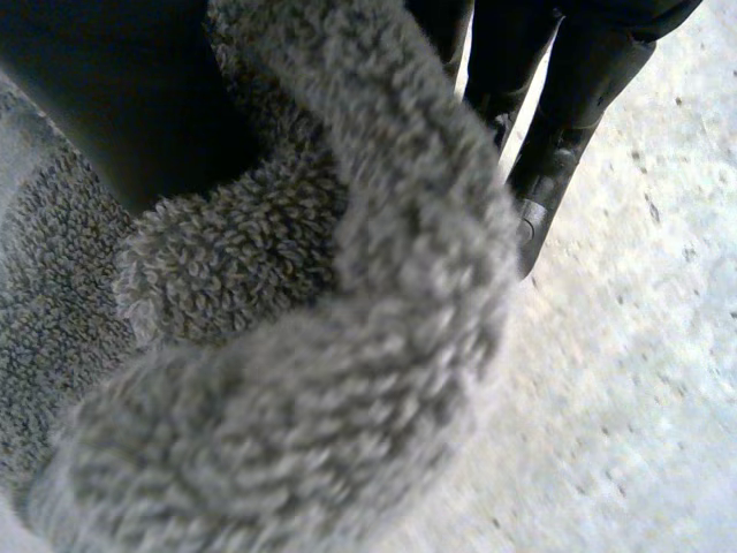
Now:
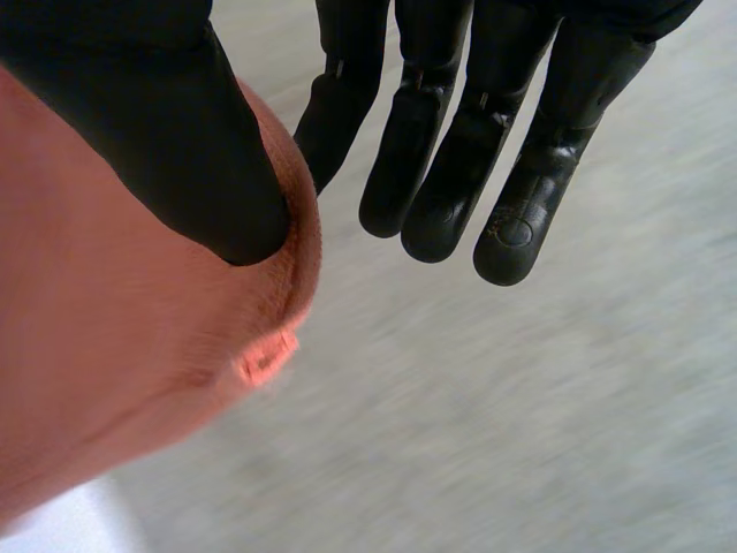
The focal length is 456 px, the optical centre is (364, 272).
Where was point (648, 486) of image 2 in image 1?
[592, 418]
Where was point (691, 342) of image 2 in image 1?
[615, 264]
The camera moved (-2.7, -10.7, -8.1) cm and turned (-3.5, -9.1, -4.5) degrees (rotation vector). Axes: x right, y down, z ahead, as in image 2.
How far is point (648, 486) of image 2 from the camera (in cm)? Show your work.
In image 1: (592, 418)
Lens distortion: small
Corrected for the turn = (592, 418) rotated by (3.5, 9.1, 4.5) degrees = (673, 422)
Parallax in y = 422 - 486 = -64 px
Pixels from centre = 422 - 272 = 150 px
Depth = (focal length × move down - pixels from centre × move ahead) / parallax = (456 × (-10.7) - 150 × (-8.1)) / (-64) = (-4879.2 - (-1215)) / (-64) = -3664.2 / (-64) = 57.3 cm
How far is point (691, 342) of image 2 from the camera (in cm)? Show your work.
In image 1: (615, 264)
Lens distortion: small
Corrected for the turn = (615, 264) rotated by (3.5, 9.1, 4.5) degrees = (721, 259)
Parallax in y = 259 - 342 = -83 px
Pixels from centre = 259 - 272 = -13 px
Depth = (focal length × move down - pixels from centre × move ahead) / parallax = (456 × (-10.7) - (-13) × (-8.1)) / (-83) = (-4879.2 - 105.3) / (-83) = -4984.5 / (-83) = 60.1 cm
